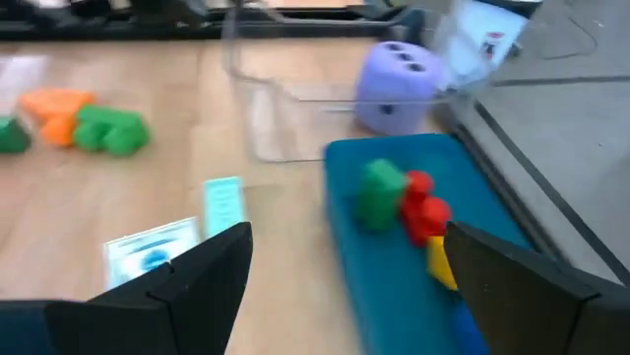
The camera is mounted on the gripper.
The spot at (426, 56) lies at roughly 13.8in from the camera.
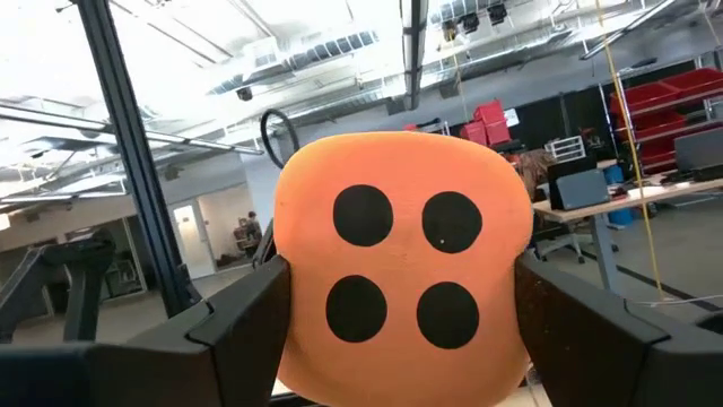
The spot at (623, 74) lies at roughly 178.7in from the camera.
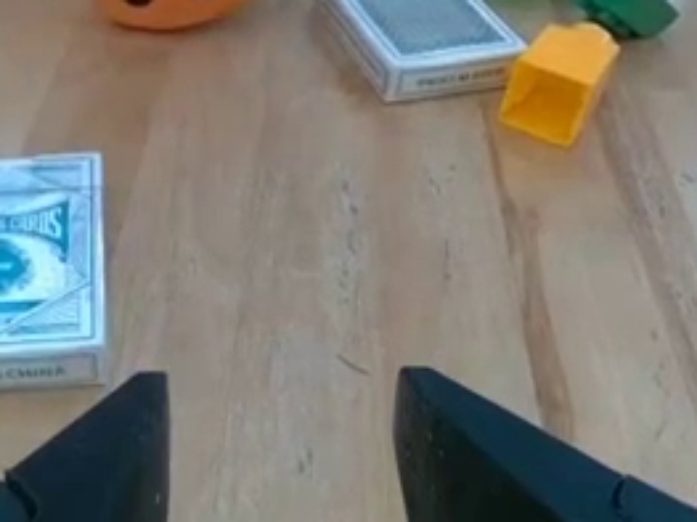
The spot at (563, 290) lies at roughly 12.3in from the camera.
